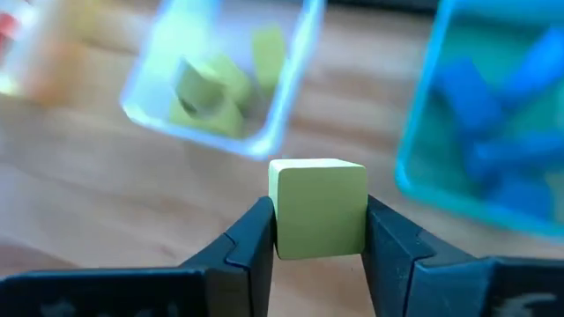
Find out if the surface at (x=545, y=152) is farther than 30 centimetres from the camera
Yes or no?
no

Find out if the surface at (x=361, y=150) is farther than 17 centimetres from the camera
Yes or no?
yes

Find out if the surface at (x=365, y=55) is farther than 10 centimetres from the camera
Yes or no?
yes

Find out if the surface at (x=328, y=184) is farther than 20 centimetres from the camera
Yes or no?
no

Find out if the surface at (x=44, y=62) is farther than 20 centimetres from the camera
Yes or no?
yes

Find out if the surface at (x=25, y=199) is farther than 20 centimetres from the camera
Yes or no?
yes

